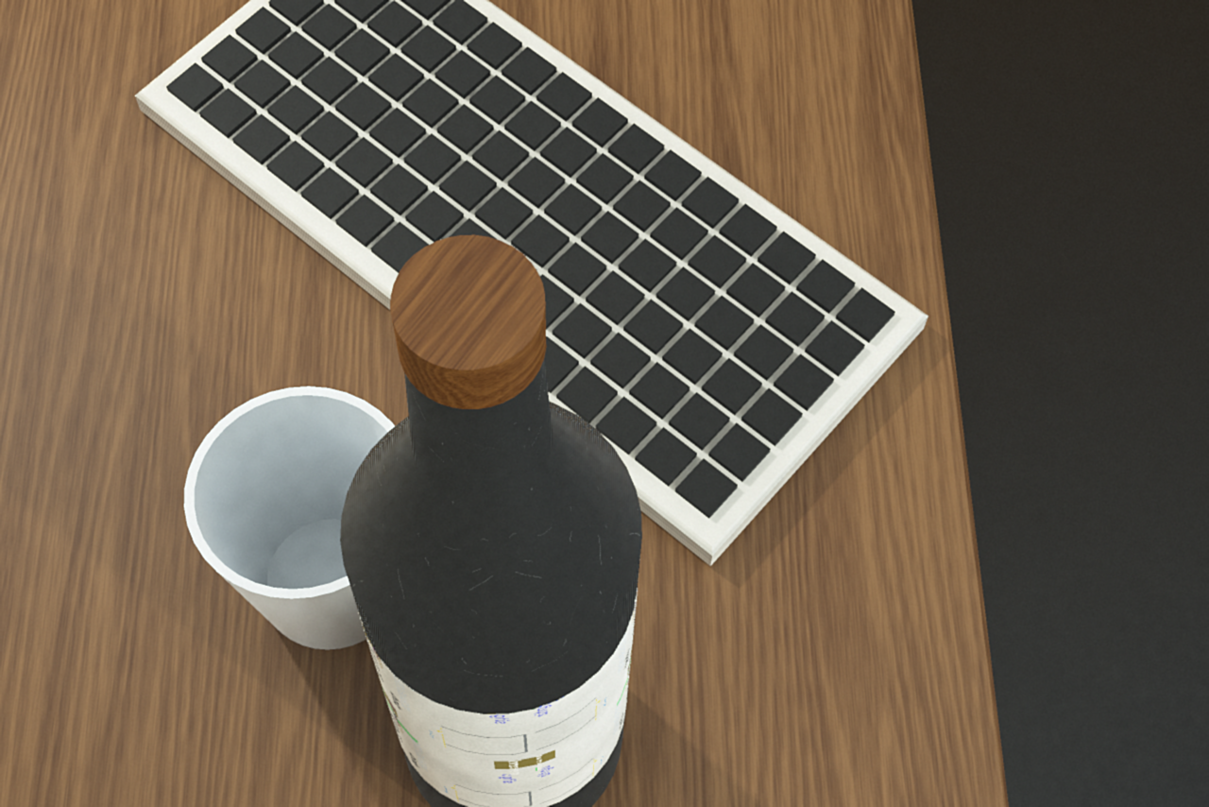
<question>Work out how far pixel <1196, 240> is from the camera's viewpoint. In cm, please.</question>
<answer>The camera is 170.7 centimeters from pixel <1196, 240>.</answer>
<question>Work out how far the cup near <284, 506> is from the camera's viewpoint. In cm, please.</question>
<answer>The camera is 62.4 centimeters from the cup near <284, 506>.</answer>
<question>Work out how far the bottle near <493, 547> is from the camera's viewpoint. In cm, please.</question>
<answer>The camera is 40.0 centimeters from the bottle near <493, 547>.</answer>
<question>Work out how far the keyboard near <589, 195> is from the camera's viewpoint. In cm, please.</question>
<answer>The camera is 69.2 centimeters from the keyboard near <589, 195>.</answer>
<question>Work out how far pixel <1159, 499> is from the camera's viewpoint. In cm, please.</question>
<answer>The camera is 158.6 centimeters from pixel <1159, 499>.</answer>
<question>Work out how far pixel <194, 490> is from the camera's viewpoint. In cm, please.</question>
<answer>The camera is 55.9 centimeters from pixel <194, 490>.</answer>
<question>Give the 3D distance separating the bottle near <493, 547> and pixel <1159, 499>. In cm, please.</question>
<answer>Around 129.7 centimeters.</answer>
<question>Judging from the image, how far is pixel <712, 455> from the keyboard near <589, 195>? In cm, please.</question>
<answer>I'd say 12.2 centimeters.</answer>
